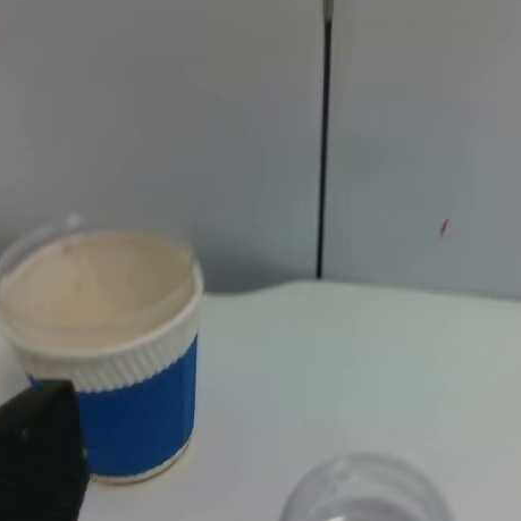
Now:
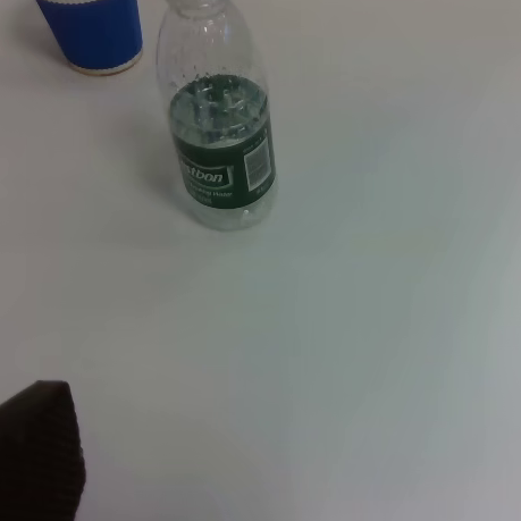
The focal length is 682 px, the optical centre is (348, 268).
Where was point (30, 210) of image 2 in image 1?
out of view
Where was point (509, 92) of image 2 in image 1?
out of view
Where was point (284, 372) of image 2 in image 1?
out of view
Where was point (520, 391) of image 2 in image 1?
out of view
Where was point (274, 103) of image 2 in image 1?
out of view
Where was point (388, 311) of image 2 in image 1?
out of view
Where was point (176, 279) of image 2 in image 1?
out of view
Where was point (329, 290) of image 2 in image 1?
out of view
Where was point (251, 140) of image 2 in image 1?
out of view
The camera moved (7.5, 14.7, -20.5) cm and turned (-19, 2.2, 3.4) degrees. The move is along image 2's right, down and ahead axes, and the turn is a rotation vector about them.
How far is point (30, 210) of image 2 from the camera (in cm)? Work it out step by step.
Match in image 1: out of view, so can't triangulate
Depth by eye ≈ 45.6 cm
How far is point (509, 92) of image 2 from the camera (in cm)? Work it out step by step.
Match in image 1: out of view, so can't triangulate
Depth by eye ≈ 54.0 cm
